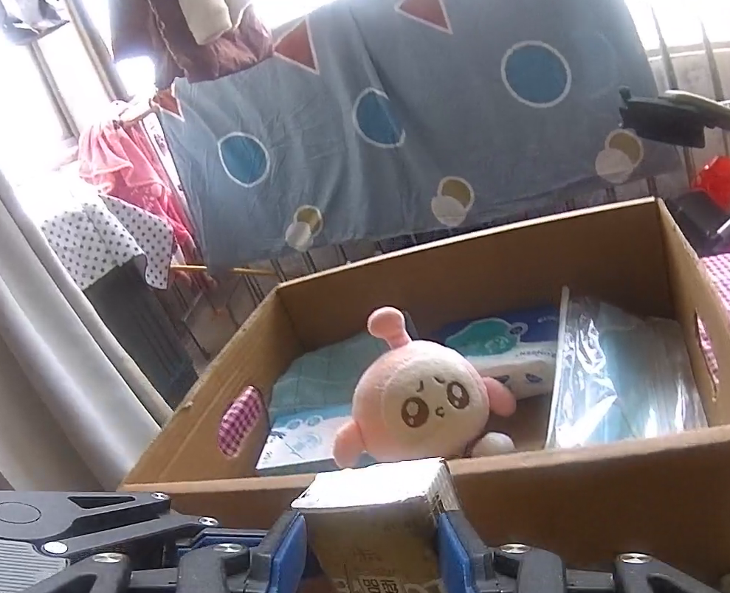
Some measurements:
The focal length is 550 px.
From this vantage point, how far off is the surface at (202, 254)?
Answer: It's 221.2 centimetres away.
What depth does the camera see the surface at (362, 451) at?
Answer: Close to 37.4 centimetres.
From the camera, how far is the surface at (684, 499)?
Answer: About 19.3 centimetres from the camera.
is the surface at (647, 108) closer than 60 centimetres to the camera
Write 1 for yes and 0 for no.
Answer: 0
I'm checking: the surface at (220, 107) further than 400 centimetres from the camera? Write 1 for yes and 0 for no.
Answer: 0
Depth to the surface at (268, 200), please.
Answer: It's about 205.1 centimetres away.
